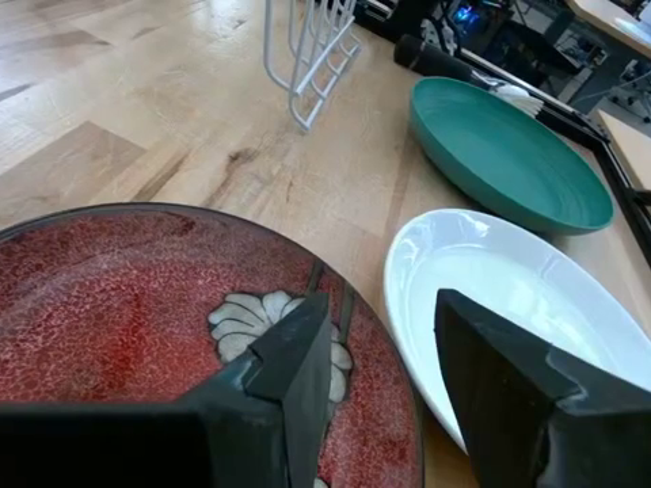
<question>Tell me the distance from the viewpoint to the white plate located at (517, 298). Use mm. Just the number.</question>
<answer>346</answer>
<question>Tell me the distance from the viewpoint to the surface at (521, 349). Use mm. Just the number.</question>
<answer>73</answer>
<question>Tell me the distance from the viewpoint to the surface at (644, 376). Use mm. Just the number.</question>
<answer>310</answer>
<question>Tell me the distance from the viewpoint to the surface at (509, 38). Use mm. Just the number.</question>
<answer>2273</answer>
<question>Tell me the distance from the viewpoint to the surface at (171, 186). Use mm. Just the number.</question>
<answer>294</answer>
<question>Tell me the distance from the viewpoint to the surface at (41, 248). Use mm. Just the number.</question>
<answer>197</answer>
